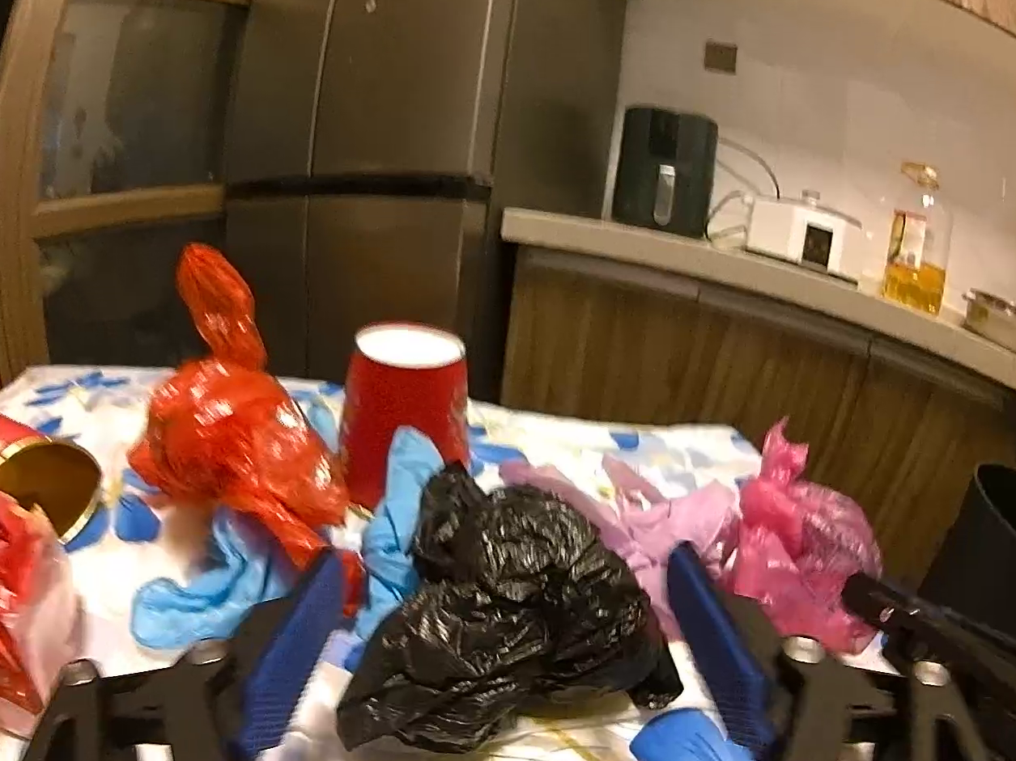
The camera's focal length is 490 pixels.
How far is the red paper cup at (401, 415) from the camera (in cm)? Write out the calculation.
Physical size ≈ 5.9 cm
Edges: (342, 417), (466, 413)
Apparent size = √((466 - 342)² + (417 - 413)²) = 124 px
Depth = focal length × physical size / apparent size = 490 × 5.9 / 124 = 23.3 cm
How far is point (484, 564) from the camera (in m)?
0.129
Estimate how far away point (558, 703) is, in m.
0.148
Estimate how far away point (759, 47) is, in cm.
87.7
